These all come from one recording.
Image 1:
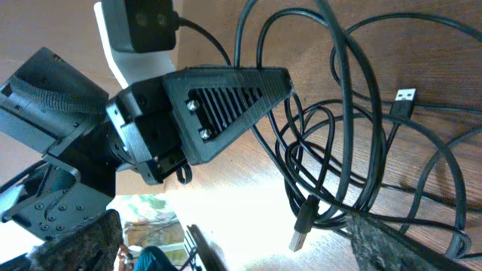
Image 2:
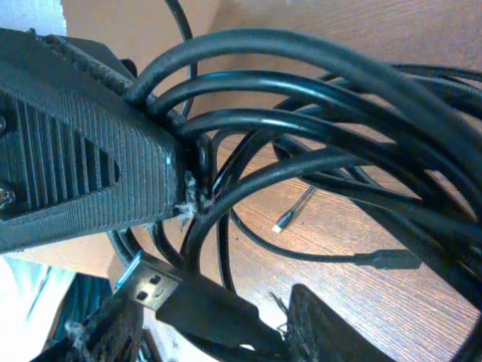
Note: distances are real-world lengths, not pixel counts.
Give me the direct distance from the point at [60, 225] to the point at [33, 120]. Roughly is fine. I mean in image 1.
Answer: 9 cm
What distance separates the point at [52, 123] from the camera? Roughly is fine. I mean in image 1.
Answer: 20 cm
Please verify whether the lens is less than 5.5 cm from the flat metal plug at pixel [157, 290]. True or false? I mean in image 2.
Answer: false
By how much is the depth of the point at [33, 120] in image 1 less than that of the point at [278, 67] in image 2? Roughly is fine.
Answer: 29 cm
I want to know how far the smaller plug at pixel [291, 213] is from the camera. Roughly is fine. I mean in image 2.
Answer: 35 cm
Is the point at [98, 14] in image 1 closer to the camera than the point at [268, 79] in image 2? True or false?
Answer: false
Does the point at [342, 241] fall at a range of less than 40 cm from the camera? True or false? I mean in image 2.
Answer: true
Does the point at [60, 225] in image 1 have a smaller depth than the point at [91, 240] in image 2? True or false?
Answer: true
